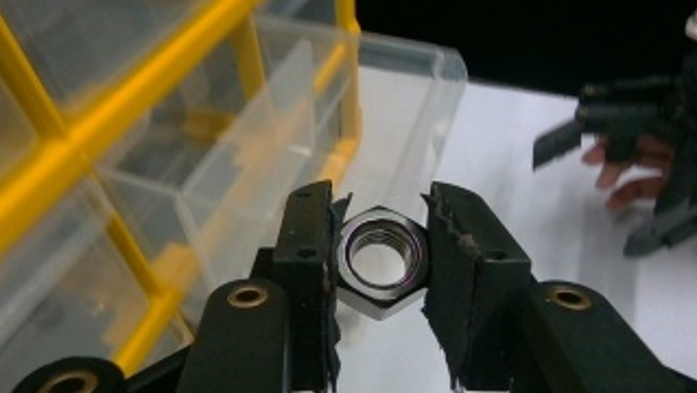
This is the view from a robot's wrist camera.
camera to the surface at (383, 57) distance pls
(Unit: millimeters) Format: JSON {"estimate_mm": 234}
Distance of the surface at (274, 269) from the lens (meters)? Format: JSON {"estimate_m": 0.078}
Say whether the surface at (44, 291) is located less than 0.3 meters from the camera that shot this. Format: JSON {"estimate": true}
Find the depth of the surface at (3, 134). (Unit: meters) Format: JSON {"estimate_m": 0.137}
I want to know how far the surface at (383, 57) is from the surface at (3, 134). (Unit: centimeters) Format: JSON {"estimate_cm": 16.1}
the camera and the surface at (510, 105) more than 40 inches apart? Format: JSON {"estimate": false}
